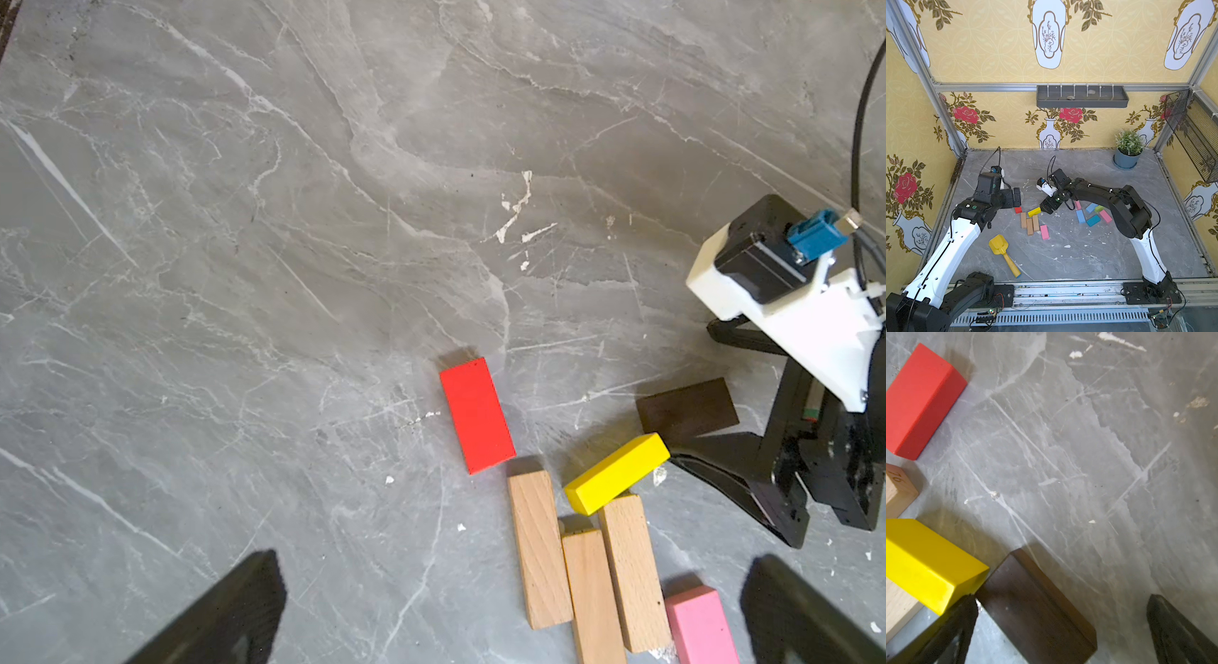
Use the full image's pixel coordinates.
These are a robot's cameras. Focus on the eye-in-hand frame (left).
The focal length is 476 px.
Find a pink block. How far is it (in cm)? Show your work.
Location: (708, 657)
Edges: (679, 660), (734, 644)
Size in the image = sqrt((734 - 679)^2 + (660 - 644)^2) = 57 px
True size: about 3.3 cm
Depth = focal length * true size / size in the image = 476 * 3.3 / 57 = 27.6 cm
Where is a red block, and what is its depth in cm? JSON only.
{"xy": [477, 415], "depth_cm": 28.7}
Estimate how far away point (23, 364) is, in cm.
27.5
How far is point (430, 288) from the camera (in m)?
0.321
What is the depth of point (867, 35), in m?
0.459
